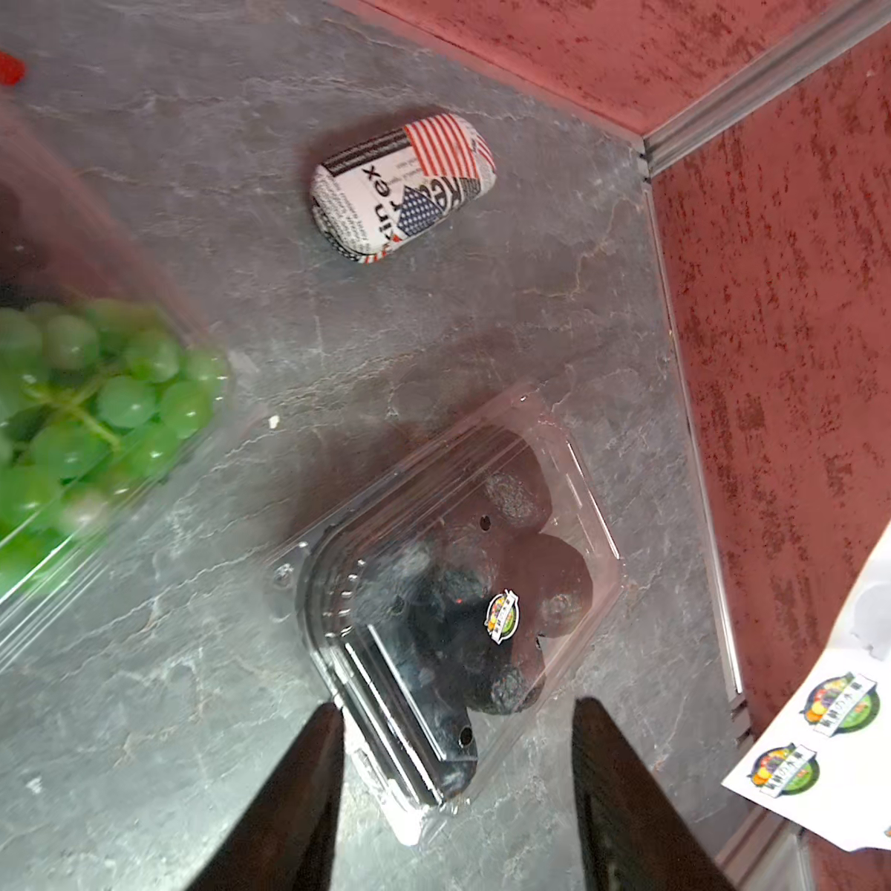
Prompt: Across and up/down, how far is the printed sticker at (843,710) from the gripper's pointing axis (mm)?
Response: The sideways and vertical offset from the gripper's axis to the printed sticker at (843,710) is 114 millimetres right and 45 millimetres down.

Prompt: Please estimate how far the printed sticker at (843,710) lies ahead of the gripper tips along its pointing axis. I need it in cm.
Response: Roughly 3.6 centimetres.

